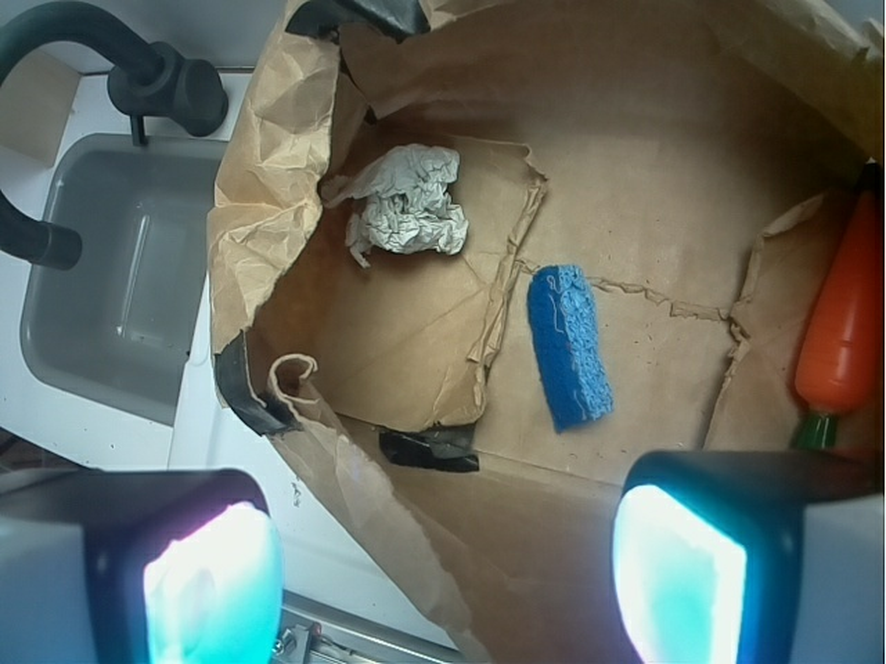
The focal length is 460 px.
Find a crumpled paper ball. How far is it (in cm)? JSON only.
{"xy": [404, 201], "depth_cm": 20.8}
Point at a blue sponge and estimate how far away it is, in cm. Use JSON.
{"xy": [568, 345], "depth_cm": 19.0}
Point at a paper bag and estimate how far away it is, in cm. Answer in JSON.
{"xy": [265, 166], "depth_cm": 13.5}
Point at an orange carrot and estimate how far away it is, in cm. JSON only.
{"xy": [845, 325], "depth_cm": 17.0}
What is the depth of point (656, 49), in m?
0.17
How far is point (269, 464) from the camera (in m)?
0.25
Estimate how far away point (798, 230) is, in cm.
18.6
